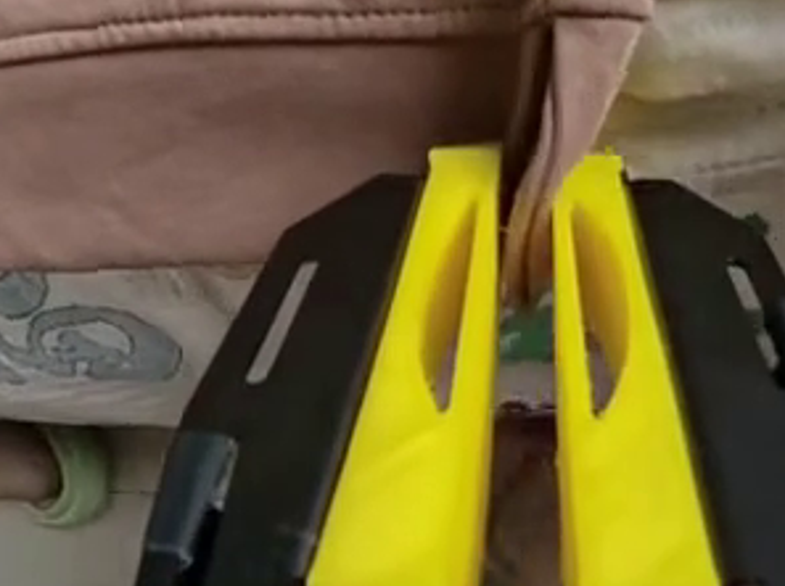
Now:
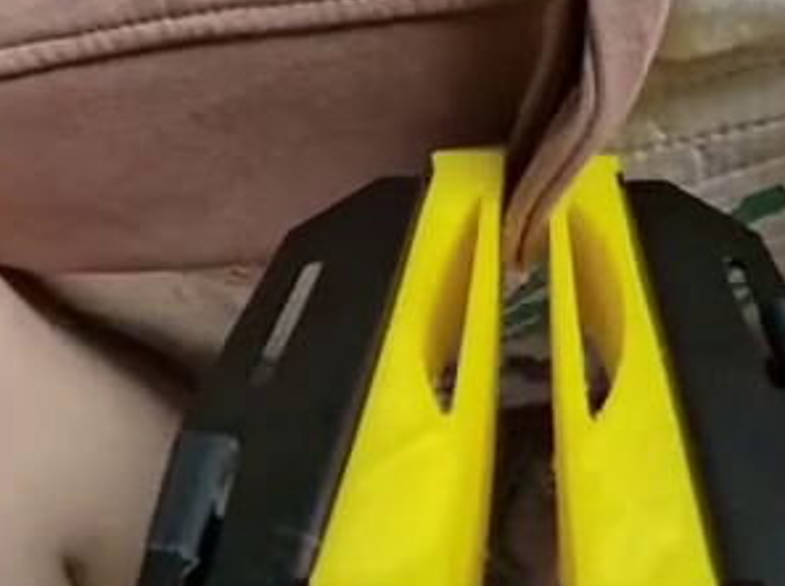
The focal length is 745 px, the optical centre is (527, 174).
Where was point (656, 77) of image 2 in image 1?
[626, 116]
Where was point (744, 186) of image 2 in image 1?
hidden
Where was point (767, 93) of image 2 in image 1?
[741, 140]
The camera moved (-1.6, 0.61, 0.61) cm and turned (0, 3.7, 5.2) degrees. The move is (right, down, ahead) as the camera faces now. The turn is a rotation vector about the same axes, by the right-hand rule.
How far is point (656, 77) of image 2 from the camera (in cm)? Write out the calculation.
Match in image 1: (626, 116)
Lens distortion: small
With the camera's turn undone = (626, 116) rotated by (0, -3.7, -5.2) degrees = (572, 110)
Parallax in x = 572 - 656 = -84 px
Pixels from centre = 572 - 527 = 45 px
Depth = (focal length * move right - pixels from centre * move ahead) / parallax = (745 * (-1.6) - 45 * 0.61) / (-84) = (-1192 - 27.45) / (-84) = -1219.45 / (-84) = 14.5 cm
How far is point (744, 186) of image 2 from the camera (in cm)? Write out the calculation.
Match in image 1: hidden, so can't triangulate
Depth: about 17.3 cm
